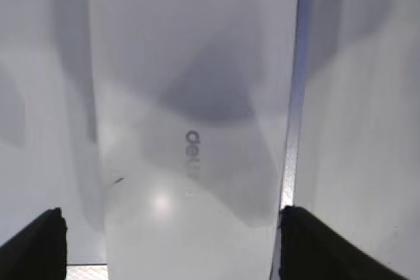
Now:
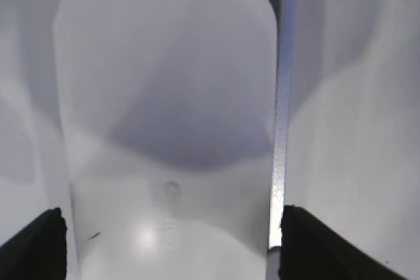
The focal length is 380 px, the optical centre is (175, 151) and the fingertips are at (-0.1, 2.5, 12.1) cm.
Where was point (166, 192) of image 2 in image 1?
[186, 142]
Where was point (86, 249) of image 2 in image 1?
[110, 195]
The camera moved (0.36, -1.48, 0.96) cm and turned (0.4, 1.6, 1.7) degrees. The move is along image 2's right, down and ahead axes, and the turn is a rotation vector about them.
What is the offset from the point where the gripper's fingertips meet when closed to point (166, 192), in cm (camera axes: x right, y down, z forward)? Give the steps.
Match in image 1: (186, 142)
Lens distortion: small
Without the rotation = (186, 142) rotated by (-0.4, -1.6, -1.7) degrees = (175, 144)
Disparity in y = 144 - 192 = -48 px
Pixels from centre = 144 - 151 = -7 px
Depth = (focal length · move down - pixels from centre · move ahead) / disparity = (380 · (-1.48) - (-7) · 0.96) / (-48) = (-562.4 - (-6.72)) / (-48) = -555.68 / (-48) = 11.6 cm
Right of the camera = (x - centre x) · depth / focal length = (166 - 175) · 11.6 / 380 = -0.3 cm
Down from the camera = (y - centre y) · depth / focal length = (192 - 151) · 11.6 / 380 = 1.3 cm
Offset = (right, down, depth) - fingertips = (-0.3, 1.3, 11.6) - (-0.1, 2.5, 12.1) = (-0.2, -1.2, -0.5) cm
Would closing now pinch that exact spot? maybe
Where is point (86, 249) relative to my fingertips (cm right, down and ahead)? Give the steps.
Match in image 1: (110, 195)
Lens distortion: small
Without the rotation = (110, 195) rotated by (-0.4, -1.6, -1.7) degrees = (100, 200)
Disparity in y = 200 - 249 = -49 px
Pixels from centre = 200 - 151 = 49 px
Depth = (focal length · move down - pixels from centre · move ahead) / disparity = (380 · (-1.48) - 49 · 0.96) / (-49) = (-562.4 - 47.04) / (-49) = -609.44 / (-49) = 12.4 cm
Right of the camera = (x - centre x) · depth / focal length = (86 - 175) · 12.4 / 380 = -2.9 cm
Down from the camera = (y - centre y) · depth / focal length = (249 - 151) · 12.4 / 380 = 3.2 cm
Offset = (right, down, depth) - fingertips = (-2.9, 3.2, 12.4) - (-0.1, 2.5, 12.1) = (-2.8, 0.7, 0.3) cm
Would closing now pinch that exact spot? maybe
